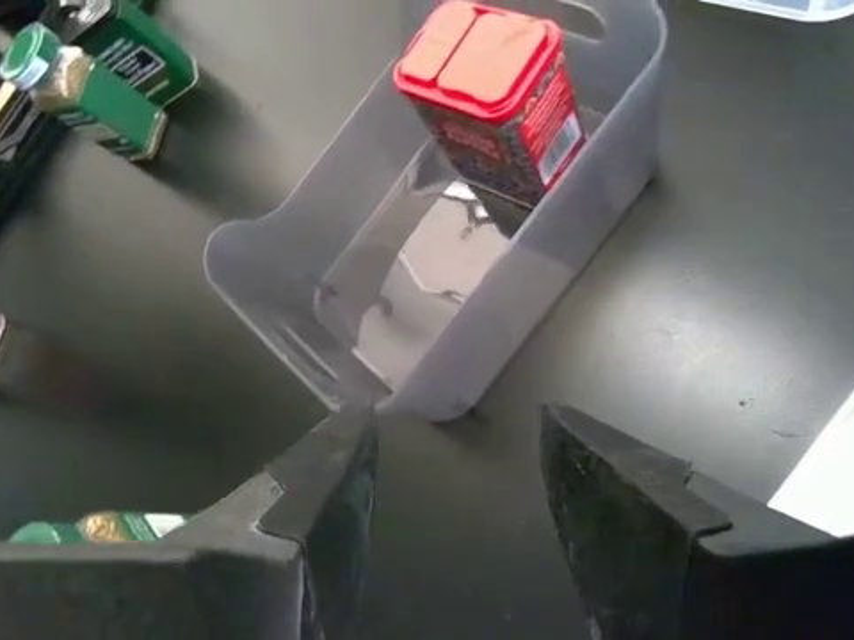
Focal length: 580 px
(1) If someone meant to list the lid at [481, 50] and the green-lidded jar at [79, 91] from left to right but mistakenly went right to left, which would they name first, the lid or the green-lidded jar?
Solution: The lid.
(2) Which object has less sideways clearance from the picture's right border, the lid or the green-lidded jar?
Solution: The lid.
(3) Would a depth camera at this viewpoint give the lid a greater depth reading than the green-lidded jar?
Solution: No.
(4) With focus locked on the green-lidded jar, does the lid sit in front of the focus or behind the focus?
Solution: In front of the focus.
